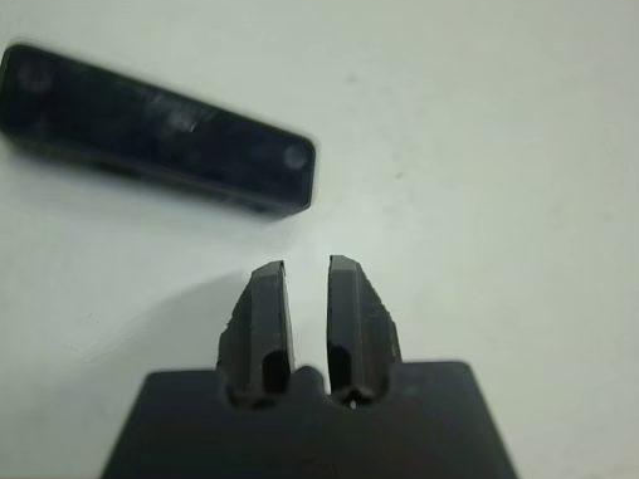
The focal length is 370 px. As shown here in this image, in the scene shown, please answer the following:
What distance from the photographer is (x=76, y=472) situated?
9.7 centimetres

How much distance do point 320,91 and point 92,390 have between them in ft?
0.438

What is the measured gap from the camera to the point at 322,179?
15.1cm

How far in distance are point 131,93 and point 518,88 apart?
206 millimetres

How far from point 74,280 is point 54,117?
0.044 meters

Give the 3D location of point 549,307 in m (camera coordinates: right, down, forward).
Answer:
(0.131, 0.039, 0.211)

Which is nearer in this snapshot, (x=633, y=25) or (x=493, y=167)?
(x=493, y=167)

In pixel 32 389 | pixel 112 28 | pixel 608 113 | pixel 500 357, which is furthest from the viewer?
pixel 608 113

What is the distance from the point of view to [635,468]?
0.242 meters

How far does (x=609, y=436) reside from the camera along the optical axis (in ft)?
0.751

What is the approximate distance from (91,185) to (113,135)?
0.061ft

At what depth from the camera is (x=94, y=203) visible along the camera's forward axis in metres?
0.113

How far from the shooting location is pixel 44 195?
0.351 ft

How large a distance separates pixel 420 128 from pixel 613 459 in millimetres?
248

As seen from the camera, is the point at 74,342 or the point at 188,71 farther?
the point at 188,71

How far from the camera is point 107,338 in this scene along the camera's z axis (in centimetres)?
10.7

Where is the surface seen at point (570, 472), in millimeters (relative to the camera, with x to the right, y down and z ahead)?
(148, 136, 205)

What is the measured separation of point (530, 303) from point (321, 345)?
0.132 metres

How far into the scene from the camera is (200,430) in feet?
0.163

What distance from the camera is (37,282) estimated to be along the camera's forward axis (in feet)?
0.335

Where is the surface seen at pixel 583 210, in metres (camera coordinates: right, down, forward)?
(0.166, -0.018, 0.240)

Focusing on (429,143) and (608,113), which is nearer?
(429,143)

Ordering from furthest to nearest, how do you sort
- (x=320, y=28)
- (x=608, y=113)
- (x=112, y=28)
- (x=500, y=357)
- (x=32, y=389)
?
(x=608, y=113)
(x=500, y=357)
(x=320, y=28)
(x=112, y=28)
(x=32, y=389)
